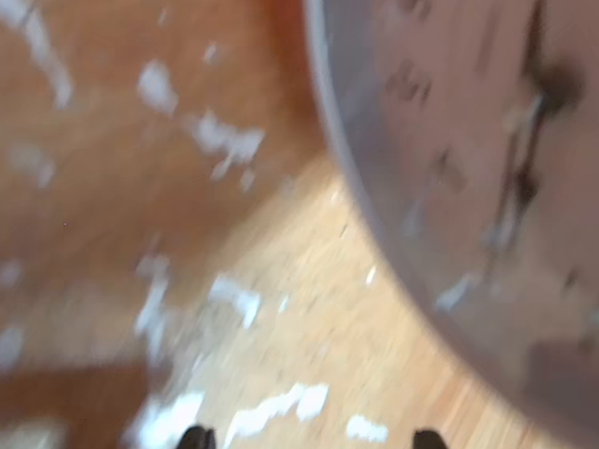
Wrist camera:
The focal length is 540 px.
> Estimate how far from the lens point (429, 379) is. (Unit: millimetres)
186 mm.
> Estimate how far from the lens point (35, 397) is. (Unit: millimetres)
98 mm.
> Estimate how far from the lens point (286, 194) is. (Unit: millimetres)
136 mm.
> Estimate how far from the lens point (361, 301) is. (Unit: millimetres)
158 mm.
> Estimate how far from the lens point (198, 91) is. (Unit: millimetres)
115 mm.
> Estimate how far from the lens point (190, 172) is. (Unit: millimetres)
116 mm.
